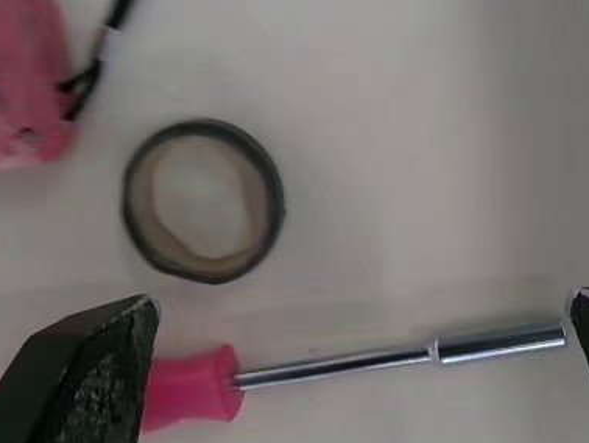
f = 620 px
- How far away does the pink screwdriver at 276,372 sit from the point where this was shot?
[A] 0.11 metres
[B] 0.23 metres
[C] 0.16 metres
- C
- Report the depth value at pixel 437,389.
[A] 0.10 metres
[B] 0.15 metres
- B
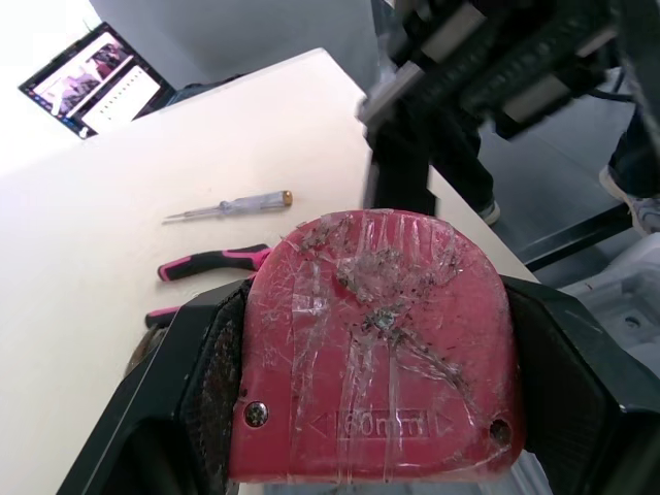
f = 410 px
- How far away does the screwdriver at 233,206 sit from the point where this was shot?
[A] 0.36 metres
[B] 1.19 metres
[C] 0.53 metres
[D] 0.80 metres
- A
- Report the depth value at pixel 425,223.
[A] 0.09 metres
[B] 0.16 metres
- A
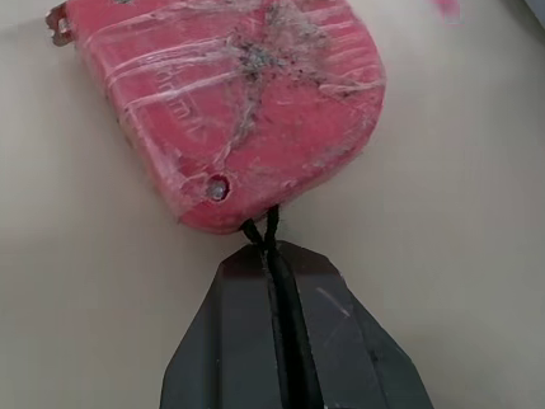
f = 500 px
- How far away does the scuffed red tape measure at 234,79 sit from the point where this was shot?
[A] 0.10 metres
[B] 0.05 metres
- A
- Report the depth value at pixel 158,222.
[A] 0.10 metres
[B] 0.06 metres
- A
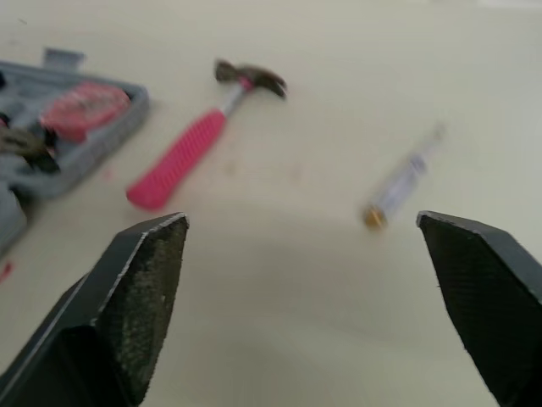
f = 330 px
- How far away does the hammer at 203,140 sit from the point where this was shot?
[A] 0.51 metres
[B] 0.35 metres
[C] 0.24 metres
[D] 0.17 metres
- C
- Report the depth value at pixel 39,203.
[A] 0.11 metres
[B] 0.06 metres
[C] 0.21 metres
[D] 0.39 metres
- C
